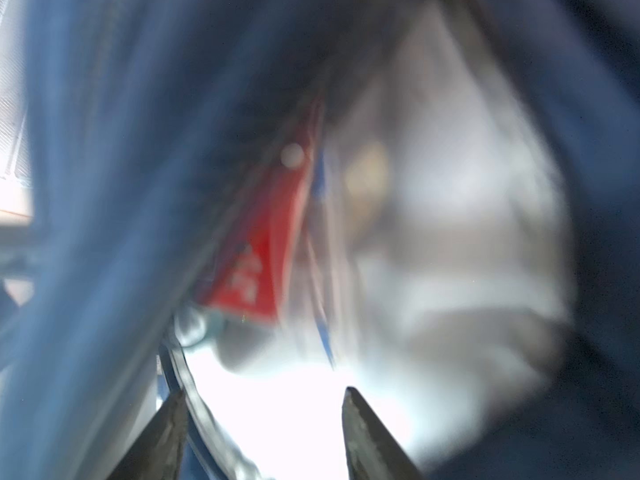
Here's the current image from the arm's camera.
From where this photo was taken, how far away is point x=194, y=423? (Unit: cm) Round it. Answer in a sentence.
The camera is separated from point x=194, y=423 by 20 centimeters.
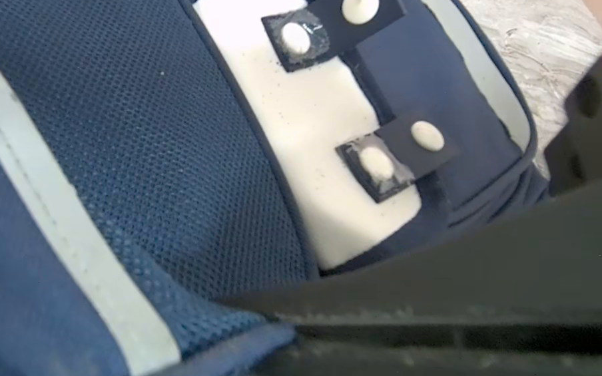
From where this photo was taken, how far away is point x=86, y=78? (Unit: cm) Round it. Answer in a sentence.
The camera is separated from point x=86, y=78 by 12 centimeters.
